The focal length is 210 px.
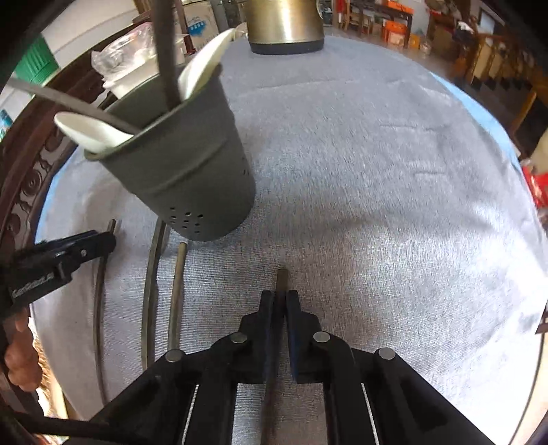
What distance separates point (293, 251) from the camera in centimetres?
13.6

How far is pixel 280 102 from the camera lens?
20.3 centimetres

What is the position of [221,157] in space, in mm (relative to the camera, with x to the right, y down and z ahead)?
(-26, -39, 90)

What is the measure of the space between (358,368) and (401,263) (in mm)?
92

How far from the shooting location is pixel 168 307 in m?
0.129

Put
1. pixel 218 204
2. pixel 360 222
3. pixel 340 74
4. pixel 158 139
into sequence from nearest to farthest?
pixel 158 139
pixel 218 204
pixel 360 222
pixel 340 74

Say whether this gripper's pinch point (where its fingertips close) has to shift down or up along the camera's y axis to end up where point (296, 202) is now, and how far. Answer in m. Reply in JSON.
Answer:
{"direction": "up", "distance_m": 0.065}

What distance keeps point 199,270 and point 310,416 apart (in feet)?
0.402

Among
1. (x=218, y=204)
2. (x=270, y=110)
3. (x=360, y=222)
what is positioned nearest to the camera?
(x=218, y=204)

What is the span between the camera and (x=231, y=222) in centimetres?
13.6

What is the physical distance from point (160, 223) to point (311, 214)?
11.5cm

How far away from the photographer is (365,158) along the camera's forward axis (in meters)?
0.160

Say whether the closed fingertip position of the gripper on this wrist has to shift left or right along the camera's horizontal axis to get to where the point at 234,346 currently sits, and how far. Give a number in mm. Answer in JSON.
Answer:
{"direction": "left", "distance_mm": 17}

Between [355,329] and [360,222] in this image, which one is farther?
[360,222]

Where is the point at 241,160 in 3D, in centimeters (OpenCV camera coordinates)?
(-2.0, -4.7, 11.4)

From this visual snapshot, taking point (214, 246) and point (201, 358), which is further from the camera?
point (214, 246)

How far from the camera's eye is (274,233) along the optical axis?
0.468ft

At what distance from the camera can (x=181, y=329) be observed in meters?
0.123

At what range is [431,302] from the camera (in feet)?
0.368

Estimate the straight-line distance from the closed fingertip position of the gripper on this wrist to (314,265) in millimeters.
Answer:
31

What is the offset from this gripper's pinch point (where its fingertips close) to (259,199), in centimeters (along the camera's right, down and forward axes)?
(-1.5, -6.8, 2.6)

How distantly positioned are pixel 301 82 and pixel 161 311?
299mm

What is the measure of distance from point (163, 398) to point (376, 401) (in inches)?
2.70

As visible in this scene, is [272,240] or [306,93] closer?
[272,240]

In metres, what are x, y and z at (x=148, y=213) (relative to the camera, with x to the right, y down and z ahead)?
(-0.116, -0.025, 0.163)

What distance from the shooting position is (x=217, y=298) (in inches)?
5.10

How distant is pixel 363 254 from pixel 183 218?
112mm
